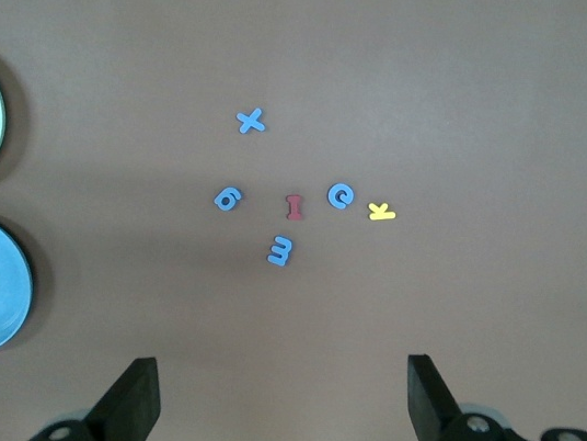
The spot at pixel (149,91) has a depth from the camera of 54 cm.
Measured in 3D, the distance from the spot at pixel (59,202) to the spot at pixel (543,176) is 63 cm.
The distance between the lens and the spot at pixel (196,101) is 54 cm.
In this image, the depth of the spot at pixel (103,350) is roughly 60 cm.
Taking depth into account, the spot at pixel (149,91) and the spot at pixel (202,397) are 42 cm apart.
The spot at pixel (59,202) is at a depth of 57 cm.
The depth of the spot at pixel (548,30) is 49 cm.
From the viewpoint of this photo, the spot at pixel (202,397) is 61 cm away.
